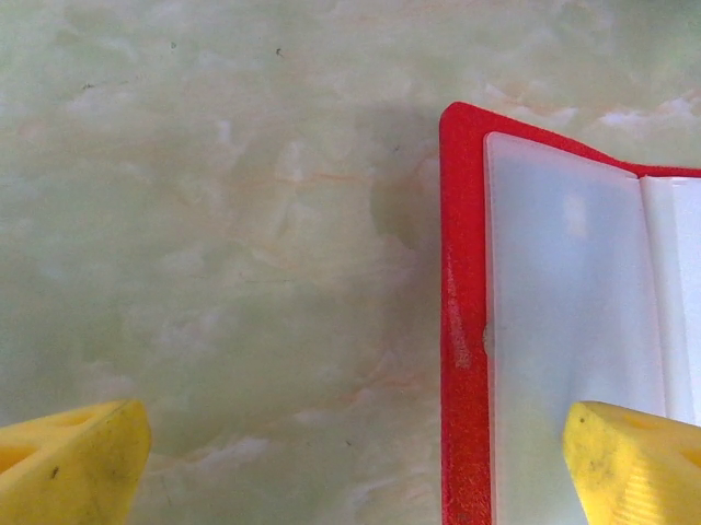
* **depth at the spot at (52, 314):** 10.1 cm
* **the spot at (432, 508) observed depth:** 10.8 cm
* **the spot at (241, 97) observed depth:** 11.8 cm
